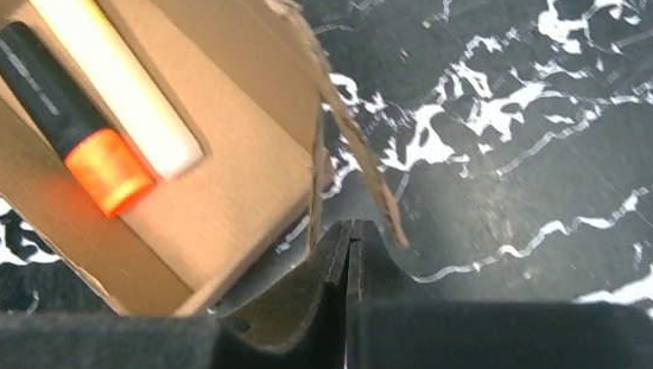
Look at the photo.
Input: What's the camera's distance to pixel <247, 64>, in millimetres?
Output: 226 millimetres
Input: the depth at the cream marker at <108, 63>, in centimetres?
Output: 25.3 centimetres
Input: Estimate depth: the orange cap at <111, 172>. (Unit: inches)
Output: 9.8 inches
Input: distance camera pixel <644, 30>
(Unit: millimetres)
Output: 224 millimetres
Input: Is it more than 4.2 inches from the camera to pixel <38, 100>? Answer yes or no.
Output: yes
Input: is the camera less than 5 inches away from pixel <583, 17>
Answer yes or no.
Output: no
